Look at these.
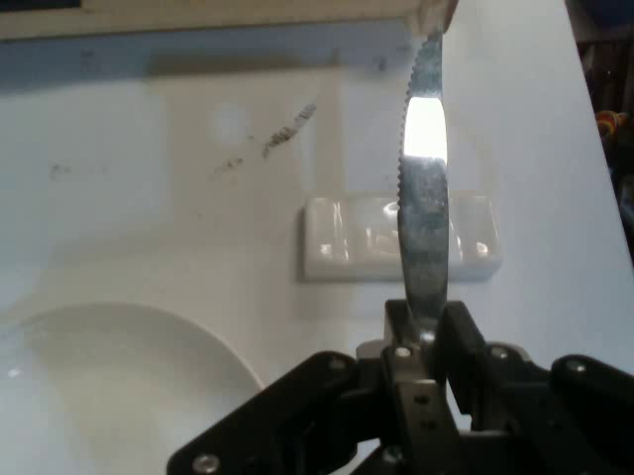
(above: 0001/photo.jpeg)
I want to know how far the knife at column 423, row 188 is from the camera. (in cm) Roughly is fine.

18 centimetres.

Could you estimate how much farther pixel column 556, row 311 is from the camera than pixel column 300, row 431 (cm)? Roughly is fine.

20 centimetres.

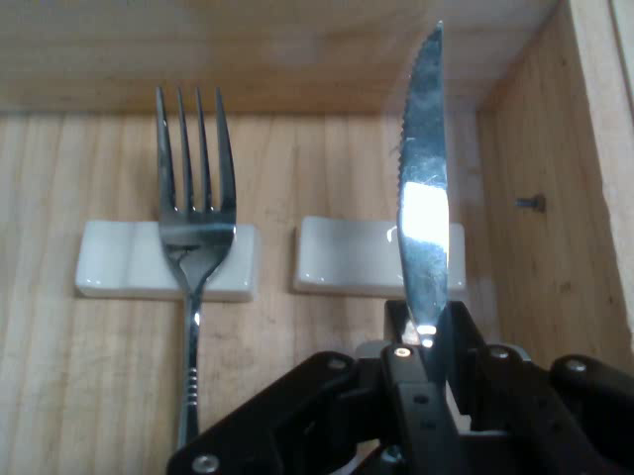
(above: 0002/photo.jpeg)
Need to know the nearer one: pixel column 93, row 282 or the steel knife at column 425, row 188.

The steel knife at column 425, row 188.

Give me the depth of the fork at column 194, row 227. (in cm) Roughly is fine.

25 centimetres.

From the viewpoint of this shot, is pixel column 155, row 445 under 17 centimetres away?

No.

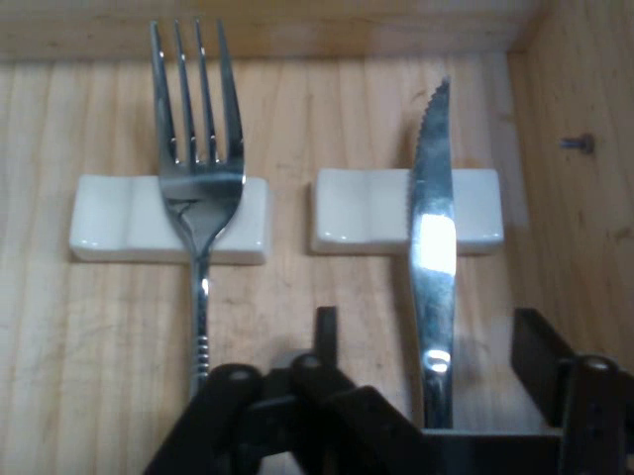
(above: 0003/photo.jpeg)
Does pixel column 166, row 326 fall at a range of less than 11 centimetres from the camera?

No.

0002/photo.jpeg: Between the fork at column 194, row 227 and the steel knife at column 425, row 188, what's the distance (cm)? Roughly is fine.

11 centimetres.

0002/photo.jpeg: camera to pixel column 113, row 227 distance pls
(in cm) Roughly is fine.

26 centimetres.

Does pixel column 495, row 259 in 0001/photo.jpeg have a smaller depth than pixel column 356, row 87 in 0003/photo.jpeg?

No.

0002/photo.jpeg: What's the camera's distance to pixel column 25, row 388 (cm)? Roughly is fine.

25 centimetres.

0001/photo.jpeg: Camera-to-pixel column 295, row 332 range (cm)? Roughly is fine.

31 centimetres.

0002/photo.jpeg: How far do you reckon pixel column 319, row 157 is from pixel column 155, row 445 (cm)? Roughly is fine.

15 centimetres.

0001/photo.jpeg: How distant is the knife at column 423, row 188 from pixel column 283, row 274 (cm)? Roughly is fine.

16 centimetres.

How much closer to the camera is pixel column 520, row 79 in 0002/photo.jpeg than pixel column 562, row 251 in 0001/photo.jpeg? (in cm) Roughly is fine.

8 centimetres.

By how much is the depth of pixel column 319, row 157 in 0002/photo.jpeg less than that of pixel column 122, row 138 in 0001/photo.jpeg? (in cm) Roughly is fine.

6 centimetres.

